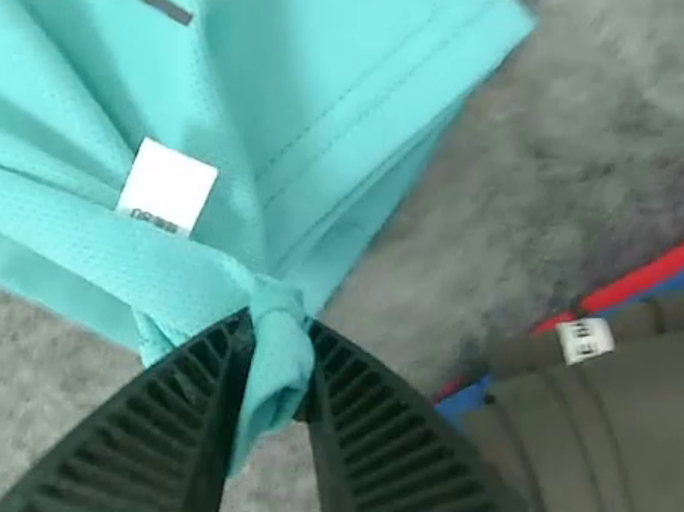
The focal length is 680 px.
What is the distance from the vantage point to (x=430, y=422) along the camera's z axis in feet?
0.33

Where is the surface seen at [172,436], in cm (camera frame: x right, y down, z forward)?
(-2.4, 2.5, 9.6)

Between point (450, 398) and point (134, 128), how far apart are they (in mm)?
106

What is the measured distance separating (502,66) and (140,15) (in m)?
0.09

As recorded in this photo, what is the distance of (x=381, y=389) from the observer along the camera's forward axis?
10.9 centimetres

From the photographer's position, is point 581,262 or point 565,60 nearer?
point 565,60

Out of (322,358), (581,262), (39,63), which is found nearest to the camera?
(322,358)

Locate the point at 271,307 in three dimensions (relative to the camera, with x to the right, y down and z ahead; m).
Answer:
(-0.014, 0.010, 0.130)

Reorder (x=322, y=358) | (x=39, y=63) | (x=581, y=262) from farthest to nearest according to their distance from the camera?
(x=581, y=262) > (x=39, y=63) > (x=322, y=358)

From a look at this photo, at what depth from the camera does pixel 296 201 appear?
0.16 metres

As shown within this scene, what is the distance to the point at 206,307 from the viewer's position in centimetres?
13.7

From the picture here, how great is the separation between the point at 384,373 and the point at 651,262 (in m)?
0.12

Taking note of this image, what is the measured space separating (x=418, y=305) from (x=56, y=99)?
0.358 feet

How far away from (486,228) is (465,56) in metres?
0.05

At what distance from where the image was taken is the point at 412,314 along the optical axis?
0.643 ft

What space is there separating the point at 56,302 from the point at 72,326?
14 mm

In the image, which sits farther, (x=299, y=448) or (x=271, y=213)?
(x=299, y=448)

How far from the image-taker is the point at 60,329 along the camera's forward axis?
0.613 feet

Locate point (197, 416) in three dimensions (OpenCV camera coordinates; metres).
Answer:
(-0.021, 0.024, 0.100)

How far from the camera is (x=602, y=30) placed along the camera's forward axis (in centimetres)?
17.0

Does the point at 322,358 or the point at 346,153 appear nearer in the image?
the point at 322,358

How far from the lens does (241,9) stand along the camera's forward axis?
150 mm

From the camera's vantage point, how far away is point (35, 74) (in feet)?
0.47
